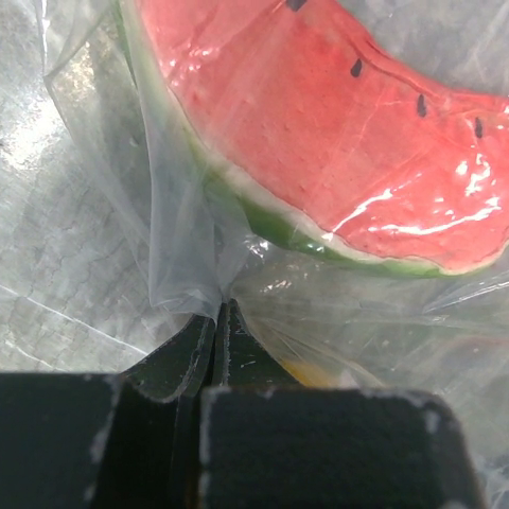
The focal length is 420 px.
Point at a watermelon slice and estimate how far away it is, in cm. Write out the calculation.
Position in the image: (351, 158)
Edge pixels: (271, 240), (376, 44)
Size in the image = √((376 - 271)² + (240 - 44)²) = 222 px
True size ≈ 6.5 cm
Depth = focal length · true size / size in the image = 420 · 6.5 / 222 = 12.3 cm
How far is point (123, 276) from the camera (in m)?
0.143
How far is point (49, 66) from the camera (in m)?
0.111
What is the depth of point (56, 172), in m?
0.124
